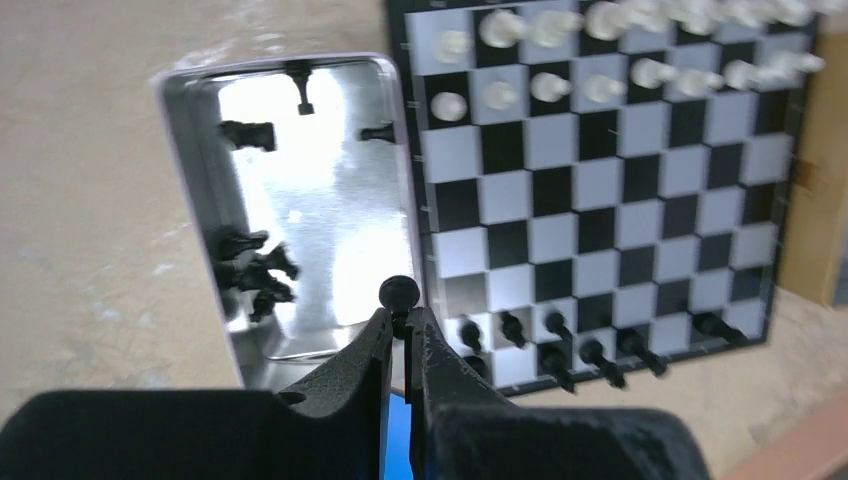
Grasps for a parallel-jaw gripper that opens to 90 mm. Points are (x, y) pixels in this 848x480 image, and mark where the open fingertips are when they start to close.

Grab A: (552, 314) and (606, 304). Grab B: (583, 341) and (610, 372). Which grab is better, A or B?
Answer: B

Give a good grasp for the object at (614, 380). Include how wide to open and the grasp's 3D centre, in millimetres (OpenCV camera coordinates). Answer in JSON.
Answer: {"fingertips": [[596, 375], [597, 338]], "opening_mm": 32, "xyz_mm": [123, 83, 316]}

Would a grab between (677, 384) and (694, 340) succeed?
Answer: No

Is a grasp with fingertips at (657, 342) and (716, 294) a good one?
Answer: No

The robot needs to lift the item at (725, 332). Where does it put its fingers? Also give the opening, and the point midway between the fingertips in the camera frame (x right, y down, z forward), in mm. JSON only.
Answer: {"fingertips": [[702, 344], [732, 308]], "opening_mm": 35, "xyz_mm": [222, 64, 329]}

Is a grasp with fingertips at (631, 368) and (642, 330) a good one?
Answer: Yes

